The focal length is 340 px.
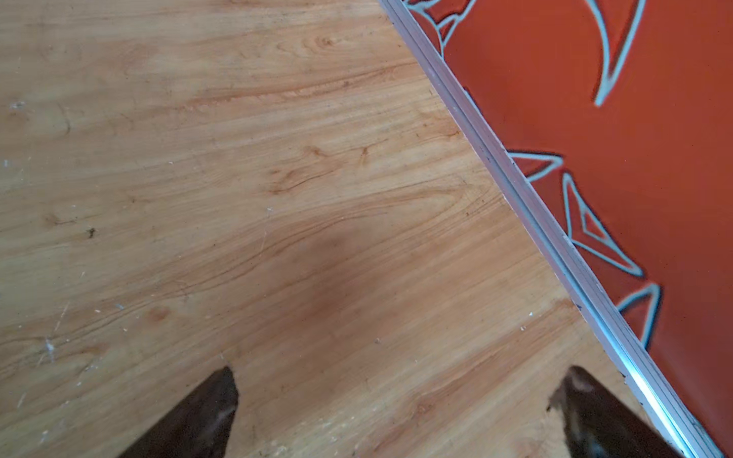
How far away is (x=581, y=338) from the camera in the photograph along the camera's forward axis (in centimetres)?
25.0

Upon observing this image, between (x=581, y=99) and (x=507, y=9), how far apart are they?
0.116 meters

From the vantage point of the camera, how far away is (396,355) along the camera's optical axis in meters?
0.223

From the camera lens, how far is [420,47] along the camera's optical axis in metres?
0.396

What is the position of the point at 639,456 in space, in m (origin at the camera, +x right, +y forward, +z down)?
(0.053, 0.065, 0.041)

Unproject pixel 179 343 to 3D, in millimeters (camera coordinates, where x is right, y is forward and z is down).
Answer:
(-101, 205, 57)

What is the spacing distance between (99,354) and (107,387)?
1.6 centimetres

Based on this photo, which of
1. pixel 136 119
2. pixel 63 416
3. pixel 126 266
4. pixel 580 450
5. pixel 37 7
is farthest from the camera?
pixel 37 7

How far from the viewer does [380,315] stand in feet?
0.756

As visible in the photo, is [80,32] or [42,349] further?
[80,32]

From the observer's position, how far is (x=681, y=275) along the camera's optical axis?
0.261 m

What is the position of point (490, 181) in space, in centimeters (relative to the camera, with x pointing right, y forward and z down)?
(11.1, 29.2, -4.0)

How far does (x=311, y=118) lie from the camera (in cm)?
28.1

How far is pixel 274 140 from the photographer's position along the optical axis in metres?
0.266

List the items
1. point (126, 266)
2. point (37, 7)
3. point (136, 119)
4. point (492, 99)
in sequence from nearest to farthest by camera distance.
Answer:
point (126, 266) → point (136, 119) → point (37, 7) → point (492, 99)

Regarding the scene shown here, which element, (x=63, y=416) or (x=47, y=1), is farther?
(x=47, y=1)

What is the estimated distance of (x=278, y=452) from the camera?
19.4 centimetres

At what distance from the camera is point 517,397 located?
0.742 feet

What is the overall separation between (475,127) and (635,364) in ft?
0.817

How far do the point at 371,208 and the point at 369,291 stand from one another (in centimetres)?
5.9

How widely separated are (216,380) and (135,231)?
0.168m

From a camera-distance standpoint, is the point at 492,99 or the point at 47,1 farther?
the point at 492,99

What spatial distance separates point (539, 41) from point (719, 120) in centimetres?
15.4
